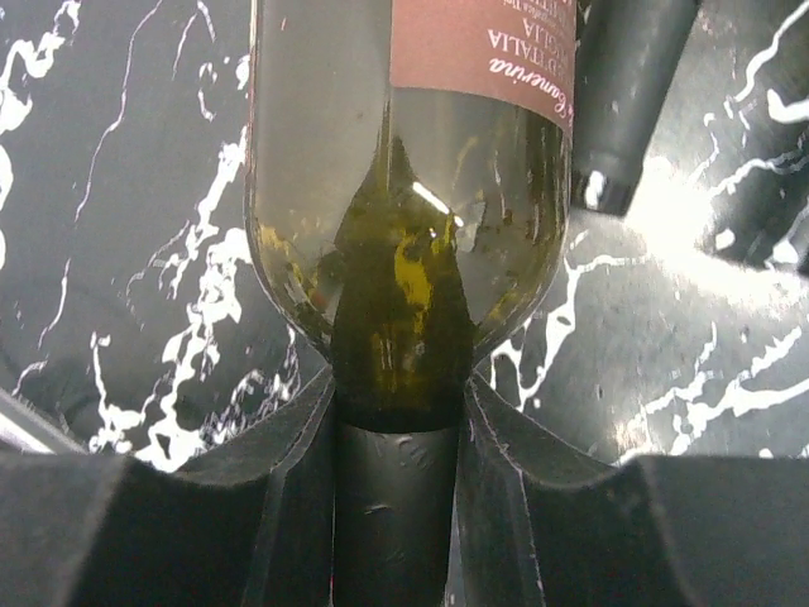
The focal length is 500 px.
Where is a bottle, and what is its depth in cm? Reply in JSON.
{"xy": [411, 120], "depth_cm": 9.0}
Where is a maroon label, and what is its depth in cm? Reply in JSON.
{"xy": [507, 51], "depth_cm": 9.3}
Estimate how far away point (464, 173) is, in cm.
9.4
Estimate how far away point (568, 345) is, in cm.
20.6
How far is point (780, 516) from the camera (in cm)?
3.1
